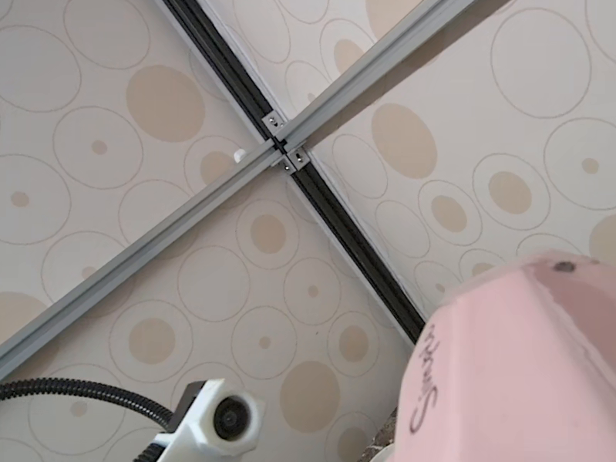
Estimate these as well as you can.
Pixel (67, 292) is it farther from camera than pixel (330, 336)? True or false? False.
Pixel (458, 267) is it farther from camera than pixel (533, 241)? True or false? True.
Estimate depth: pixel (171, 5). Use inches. About 32.1 inches.
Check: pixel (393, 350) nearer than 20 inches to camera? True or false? False.
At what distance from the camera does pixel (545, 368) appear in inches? About 3.0 inches.
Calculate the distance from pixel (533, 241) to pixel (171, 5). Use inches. About 23.5 inches.
